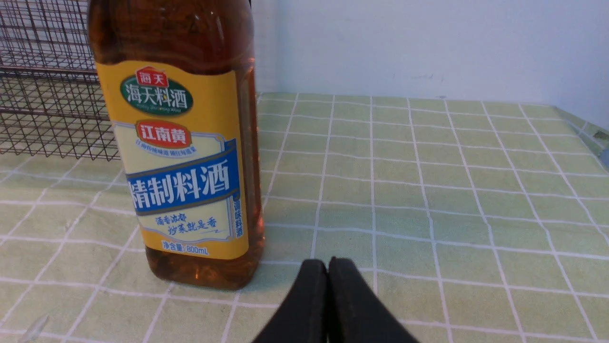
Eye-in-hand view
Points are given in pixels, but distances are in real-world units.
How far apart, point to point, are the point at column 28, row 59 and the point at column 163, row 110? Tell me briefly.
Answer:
Somewhere around 48.4 cm.
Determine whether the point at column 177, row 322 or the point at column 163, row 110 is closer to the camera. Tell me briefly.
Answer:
The nearer one is the point at column 163, row 110.
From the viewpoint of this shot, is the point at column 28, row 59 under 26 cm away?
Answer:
No
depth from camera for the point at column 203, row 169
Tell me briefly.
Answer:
Maybe 23.7 cm.
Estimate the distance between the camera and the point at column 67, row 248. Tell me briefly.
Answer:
The depth is 33.5 cm.
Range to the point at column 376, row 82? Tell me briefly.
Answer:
Roughly 57.6 cm from the viewpoint.
